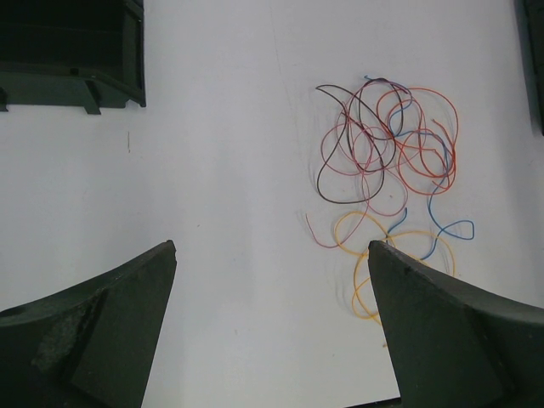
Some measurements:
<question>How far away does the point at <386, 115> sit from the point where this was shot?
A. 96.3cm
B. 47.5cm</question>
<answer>B</answer>
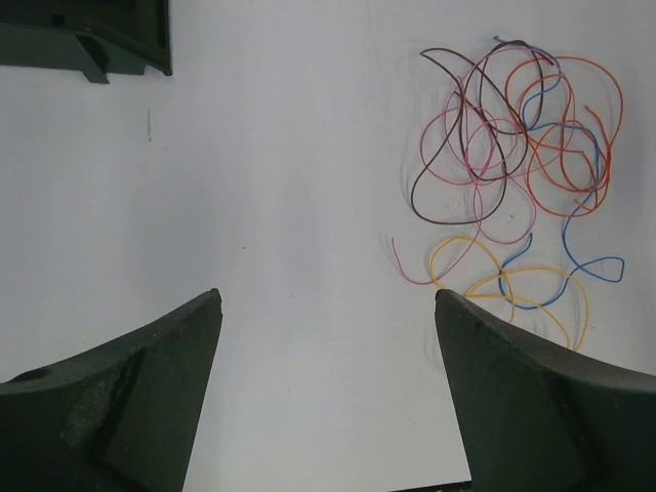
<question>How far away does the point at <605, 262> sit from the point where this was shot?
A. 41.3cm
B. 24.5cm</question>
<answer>A</answer>
